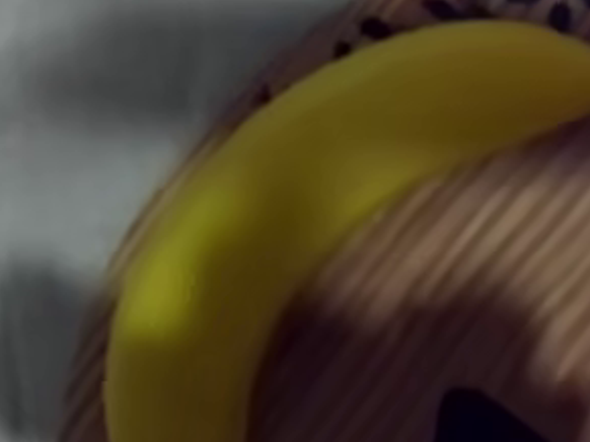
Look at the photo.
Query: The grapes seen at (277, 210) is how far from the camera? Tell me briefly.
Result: I don't see the grapes anywhere in the frame.
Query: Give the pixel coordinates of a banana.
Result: (311, 248)
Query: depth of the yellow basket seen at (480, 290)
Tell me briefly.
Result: I can't find the yellow basket in this picture.
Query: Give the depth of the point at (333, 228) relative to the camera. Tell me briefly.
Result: 15.5 cm or so.
